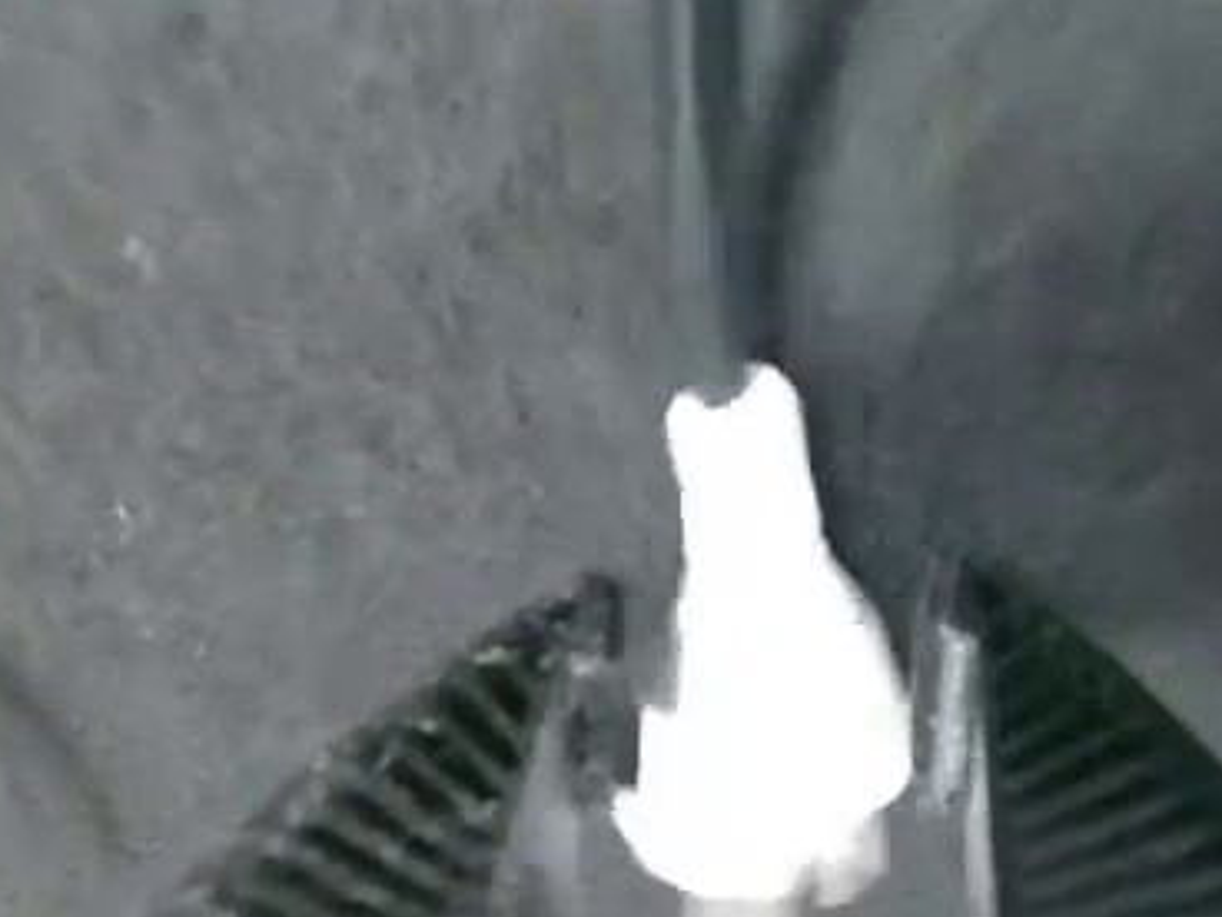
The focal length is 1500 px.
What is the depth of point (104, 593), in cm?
13.4
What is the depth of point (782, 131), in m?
0.099
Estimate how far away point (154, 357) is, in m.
0.117
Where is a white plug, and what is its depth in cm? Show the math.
Location: (775, 755)
Edges: (671, 655), (902, 685)
Span in the image = √((902 − 671)² + (685 − 655)²) = 233 px
Physical span ≈ 1.8 cm
Distance from the camera = focal length × physical span / span in the image = 1500 × 1.8 / 233 = 11.6 cm
